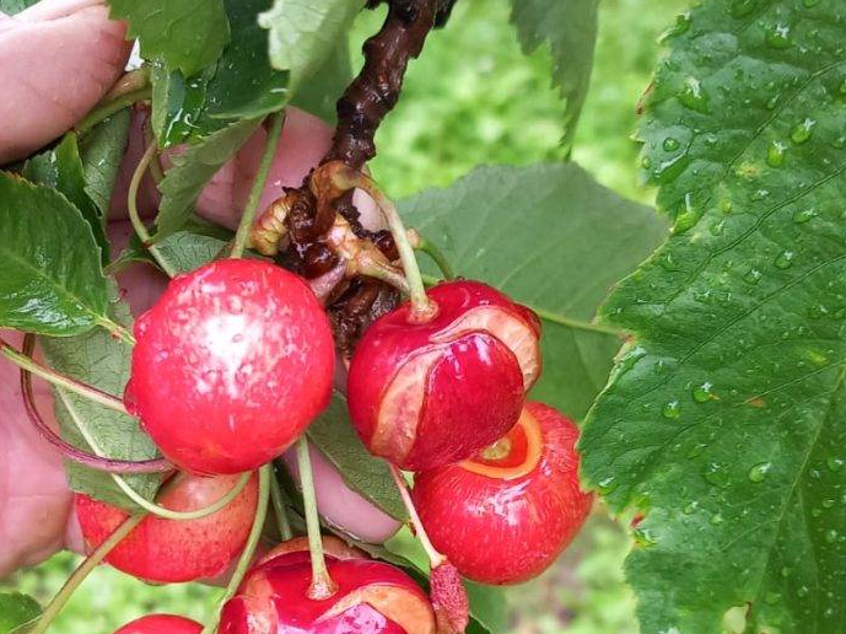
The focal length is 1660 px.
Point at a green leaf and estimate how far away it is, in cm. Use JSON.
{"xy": [544, 257], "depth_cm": 24.9}
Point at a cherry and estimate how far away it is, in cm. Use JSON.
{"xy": [231, 366], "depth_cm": 16.4}
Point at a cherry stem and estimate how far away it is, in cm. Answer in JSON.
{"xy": [236, 581], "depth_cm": 19.0}
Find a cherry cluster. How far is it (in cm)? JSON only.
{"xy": [316, 583], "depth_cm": 17.9}
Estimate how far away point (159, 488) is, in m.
0.20
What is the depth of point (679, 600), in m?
0.17
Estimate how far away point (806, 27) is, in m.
0.16
